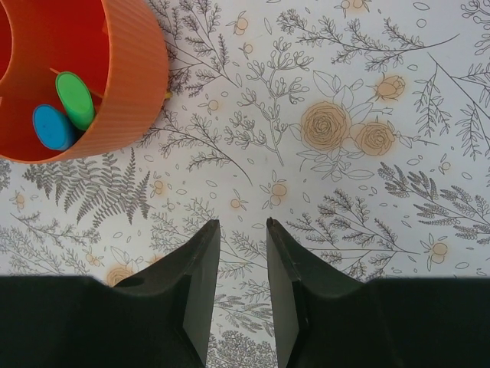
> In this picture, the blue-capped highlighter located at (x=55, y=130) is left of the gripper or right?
Left
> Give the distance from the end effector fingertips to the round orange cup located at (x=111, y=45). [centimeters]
13.0cm
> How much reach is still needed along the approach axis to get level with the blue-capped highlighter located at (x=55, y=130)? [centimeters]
5.4cm
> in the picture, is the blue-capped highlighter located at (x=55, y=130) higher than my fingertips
Yes
